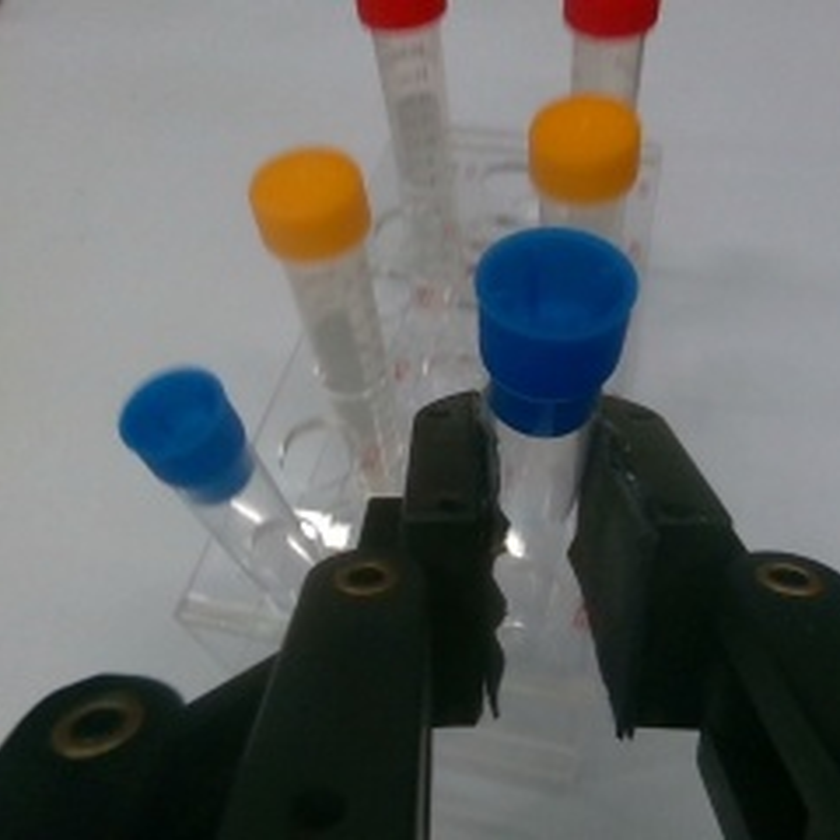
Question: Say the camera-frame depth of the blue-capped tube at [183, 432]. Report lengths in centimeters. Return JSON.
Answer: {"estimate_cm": 11.2}

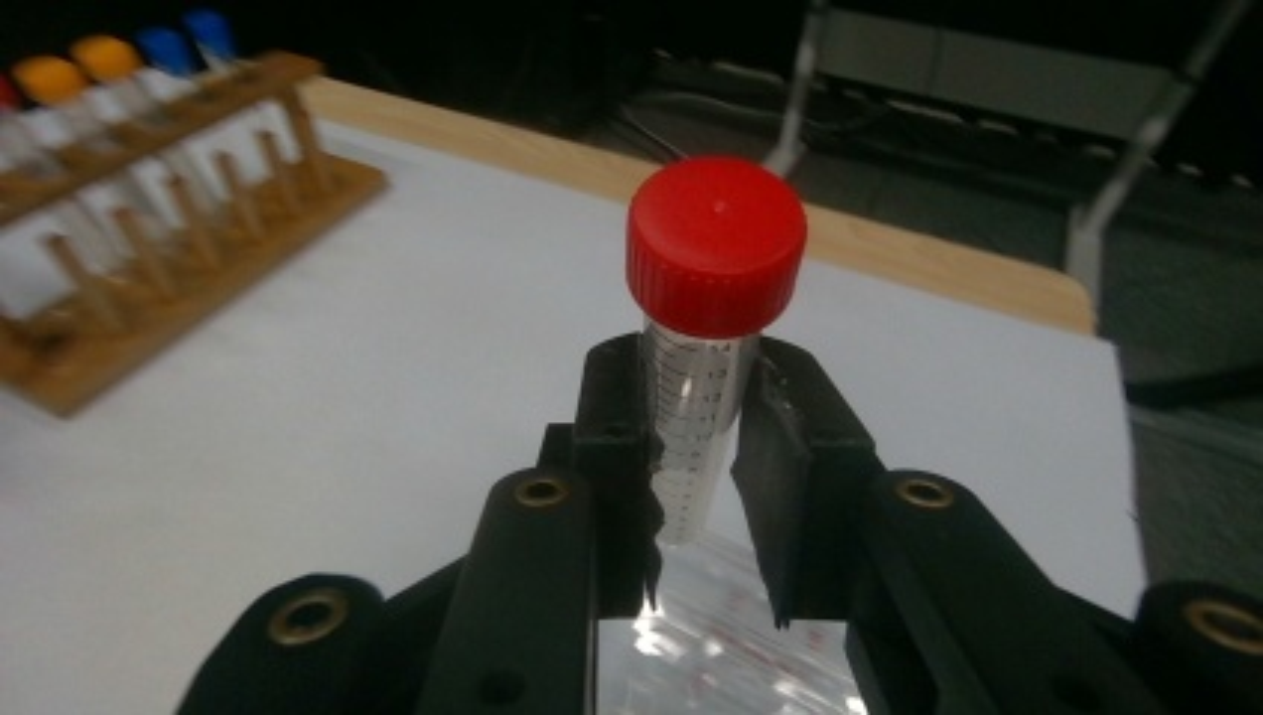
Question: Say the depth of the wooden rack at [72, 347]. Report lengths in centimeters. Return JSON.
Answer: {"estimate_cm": 32.3}

